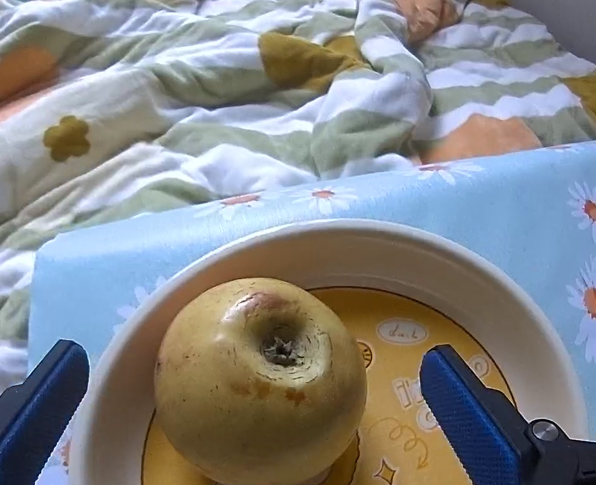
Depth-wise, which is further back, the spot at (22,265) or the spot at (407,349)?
the spot at (22,265)
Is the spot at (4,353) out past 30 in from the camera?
Nope.
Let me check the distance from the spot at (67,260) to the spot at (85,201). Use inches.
It's about 11 in.
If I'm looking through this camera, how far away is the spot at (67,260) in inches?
I'd say 7 in.
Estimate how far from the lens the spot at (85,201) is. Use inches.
Maybe 17 in.
